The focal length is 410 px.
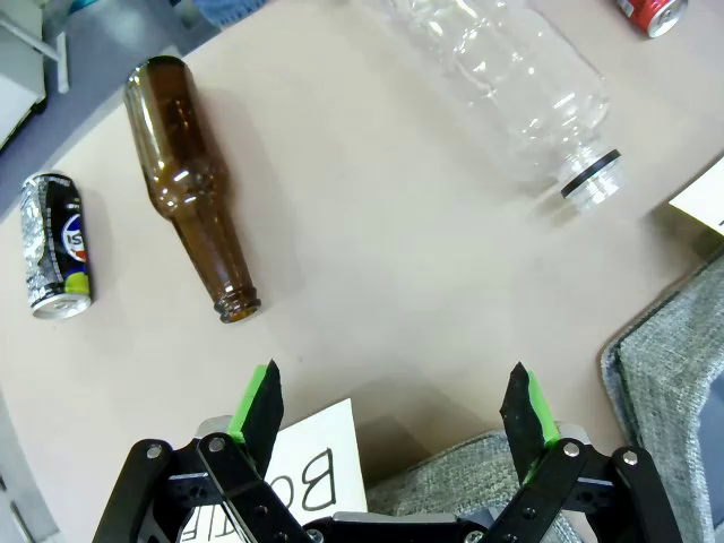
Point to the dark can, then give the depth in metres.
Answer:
(55, 244), 0.251 metres

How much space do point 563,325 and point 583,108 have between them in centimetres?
12.5

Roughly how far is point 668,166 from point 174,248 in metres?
0.351

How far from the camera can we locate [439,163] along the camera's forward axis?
24.5 centimetres

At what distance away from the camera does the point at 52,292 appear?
0.780ft

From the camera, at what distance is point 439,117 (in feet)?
0.813

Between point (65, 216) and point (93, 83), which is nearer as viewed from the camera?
point (65, 216)

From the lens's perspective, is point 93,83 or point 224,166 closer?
point 224,166

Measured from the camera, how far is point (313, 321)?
0.249 meters

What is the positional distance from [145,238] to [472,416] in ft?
0.842

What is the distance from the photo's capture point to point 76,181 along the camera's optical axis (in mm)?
295

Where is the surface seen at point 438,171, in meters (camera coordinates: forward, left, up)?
(0.245, -0.047, 0.065)

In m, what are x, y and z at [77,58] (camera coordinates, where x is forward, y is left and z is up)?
(1.504, 1.439, 1.108)

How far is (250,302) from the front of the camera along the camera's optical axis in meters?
0.225

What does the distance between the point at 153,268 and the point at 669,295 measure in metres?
0.351

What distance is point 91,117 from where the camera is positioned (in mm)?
1440

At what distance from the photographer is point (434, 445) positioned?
0.231 metres
